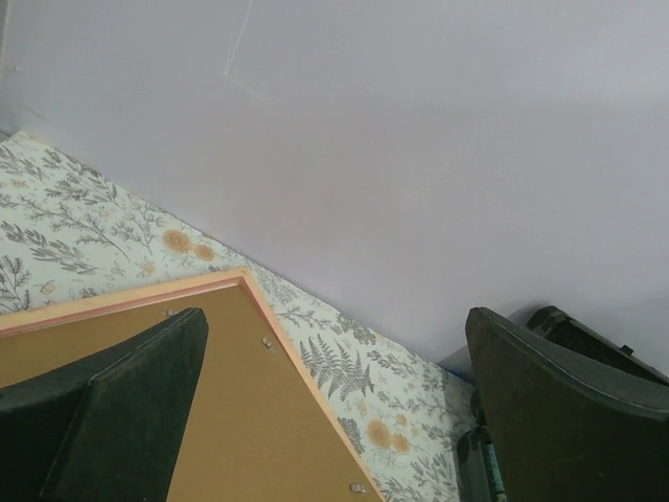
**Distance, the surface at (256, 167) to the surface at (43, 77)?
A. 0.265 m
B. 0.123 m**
A.

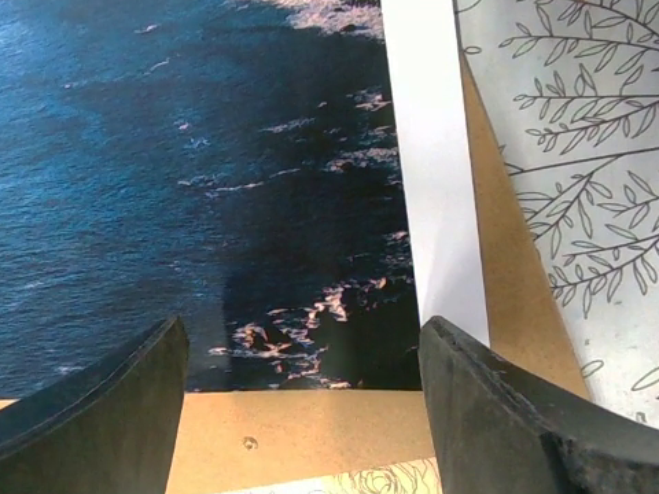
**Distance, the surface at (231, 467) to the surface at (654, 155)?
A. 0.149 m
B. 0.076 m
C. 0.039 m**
A.

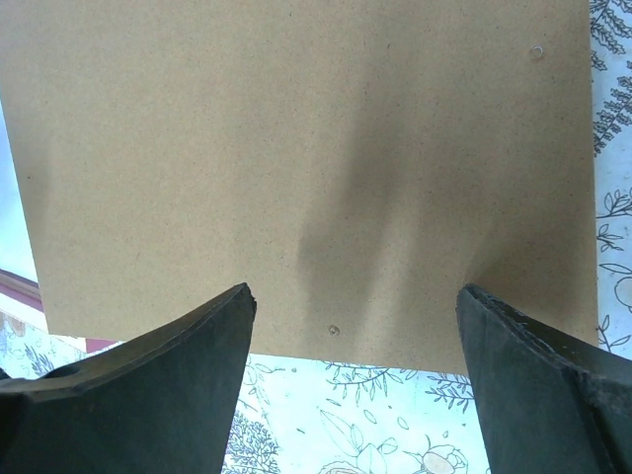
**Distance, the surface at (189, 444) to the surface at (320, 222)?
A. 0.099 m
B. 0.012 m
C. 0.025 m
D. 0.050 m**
A.

